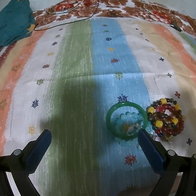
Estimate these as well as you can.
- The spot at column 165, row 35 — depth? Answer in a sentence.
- From where the picture was taken, the spot at column 165, row 35 is about 358 millimetres away.
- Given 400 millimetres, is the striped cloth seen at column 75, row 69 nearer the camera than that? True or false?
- True.
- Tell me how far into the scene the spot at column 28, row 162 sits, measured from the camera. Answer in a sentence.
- The spot at column 28, row 162 lies at roughly 55 millimetres from the camera.
